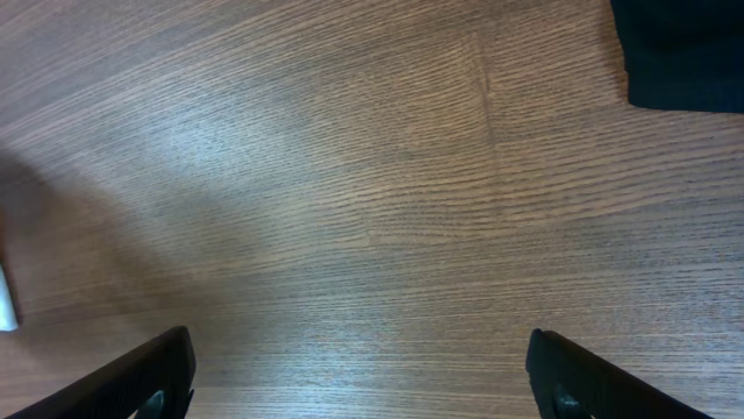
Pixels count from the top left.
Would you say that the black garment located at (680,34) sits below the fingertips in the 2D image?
No.
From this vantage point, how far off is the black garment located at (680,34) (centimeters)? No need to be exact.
Around 16 cm.
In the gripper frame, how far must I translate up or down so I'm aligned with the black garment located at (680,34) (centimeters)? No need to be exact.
Up by 7 cm.
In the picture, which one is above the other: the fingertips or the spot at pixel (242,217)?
The spot at pixel (242,217).
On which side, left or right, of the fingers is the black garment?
Right.
